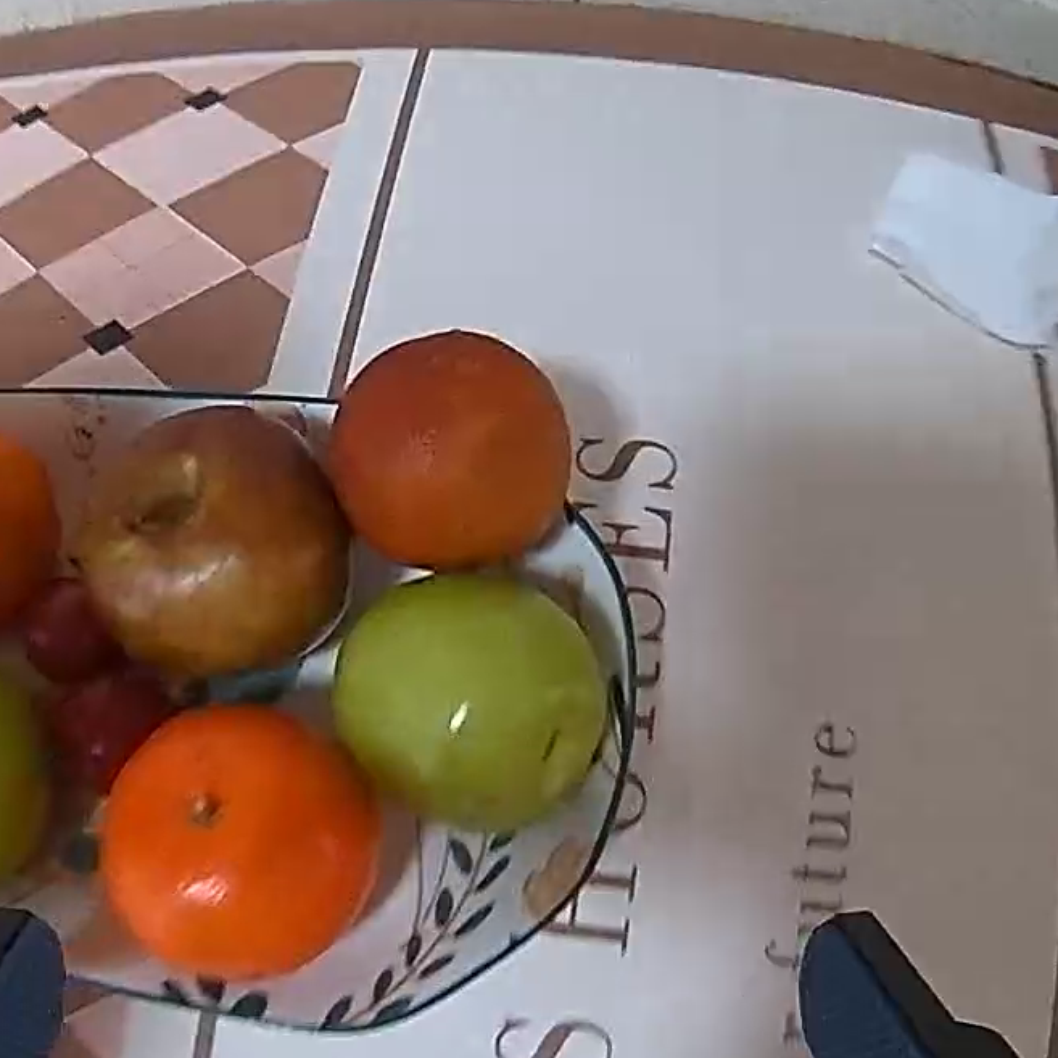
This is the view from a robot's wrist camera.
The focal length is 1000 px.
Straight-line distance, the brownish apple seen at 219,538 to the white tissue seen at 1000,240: 27cm.
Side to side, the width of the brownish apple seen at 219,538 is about 6cm.
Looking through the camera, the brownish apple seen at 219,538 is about 21cm away.
